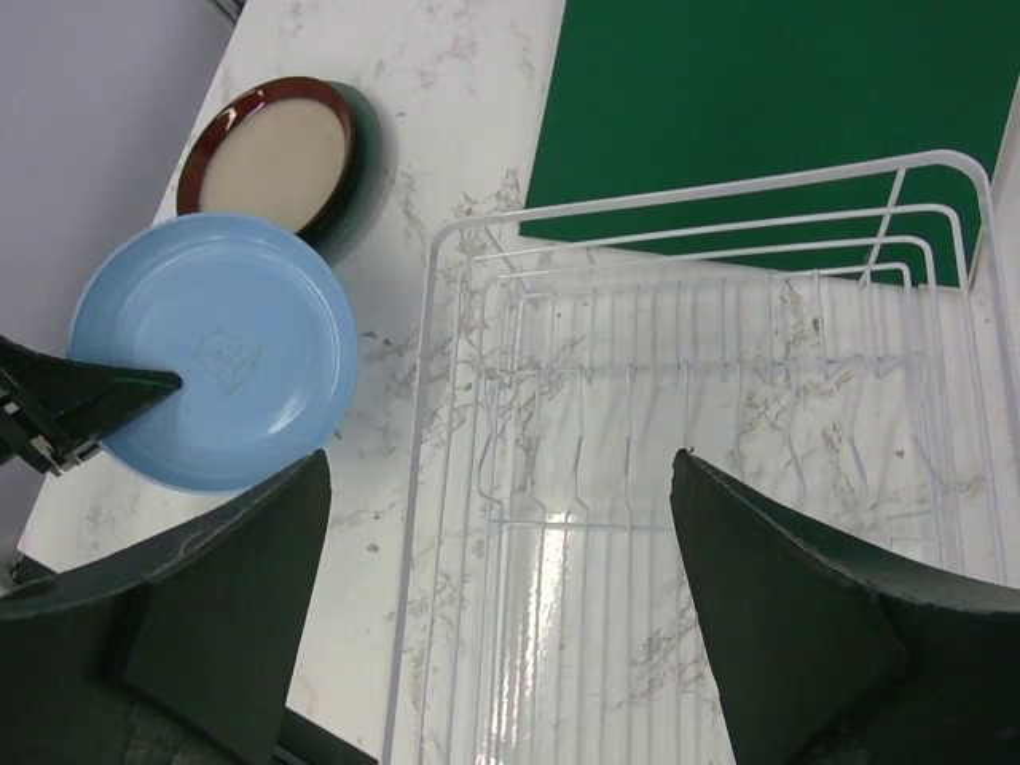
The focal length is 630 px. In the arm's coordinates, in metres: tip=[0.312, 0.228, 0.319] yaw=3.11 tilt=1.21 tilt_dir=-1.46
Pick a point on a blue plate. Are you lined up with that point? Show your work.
Blue plate: at (214, 298)
Spot straight below the gripper: (669, 546)
Error right in the picture: about -0.292 m
Error up in the picture: about 0.178 m
Picture right, in the arm's axes = (cos(yaw), sin(yaw)) = (cos(3.11), sin(3.11)) = (-1.000, 0.032)
Picture up, in the arm's axes = (-sin(yaw), cos(yaw)) = (-0.032, -1.000)
Move = error right * picture right + error up * picture up = -0.292 * (-1.000, 0.032) + 0.178 * (-0.032, -1.000) = (0.286, -0.187) m
Target = tip + move = (0.312, 0.228) + (0.286, -0.187) = (0.598, 0.041) m
Length of the move = sqrt(0.286^2 + (-0.187)^2) = 0.342 m
Lined up (within 0.02 m)? 0.342 >= 0.02, so no
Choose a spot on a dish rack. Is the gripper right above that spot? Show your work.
Dish rack: at (855, 397)
Spot straight below the gripper: (669, 546)
Error right in the picture: about 0.126 m
Error up in the picture: about 0.089 m
Picture right, in the arm's axes = (cos(yaw), sin(yaw)) = (cos(3.11), sin(3.11)) = (-1.000, 0.032)
Picture up, in the arm's axes = (-sin(yaw), cos(yaw)) = (-0.032, -1.000)
Move = error right * picture right + error up * picture up = 0.126 * (-1.000, 0.032) + 0.089 * (-0.032, -1.000) = (-0.129, -0.085) m
Target = tip + move = (0.312, 0.228) + (-0.129, -0.085) = (0.183, 0.143) m
Length of the move = sqrt((-0.129)^2 + (-0.085)^2) = 0.154 m
Lined up (within 0.02 m)? 0.154 >= 0.02, so no
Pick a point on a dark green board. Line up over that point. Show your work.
Dark green board: at (674, 94)
Spot straight below the gripper: (669, 546)
Error right in the picture: about 0.040 m
Error up in the picture: about 0.324 m
Picture right, in the arm's axes = (cos(yaw), sin(yaw)) = (cos(3.11), sin(3.11)) = (-1.000, 0.032)
Picture up, in the arm's axes = (-sin(yaw), cos(yaw)) = (-0.032, -1.000)
Move = error right * picture right + error up * picture up = 0.040 * (-1.000, 0.032) + 0.324 * (-0.032, -1.000) = (-0.050, -0.323) m
Target = tip + move = (0.312, 0.228) + (-0.050, -0.323) = (0.262, -0.095) m
Length of the move = sqrt((-0.050)^2 + (-0.323)^2) = 0.327 m
Lined up before moving (within 0.02 m)? 0.327 >= 0.02, so no
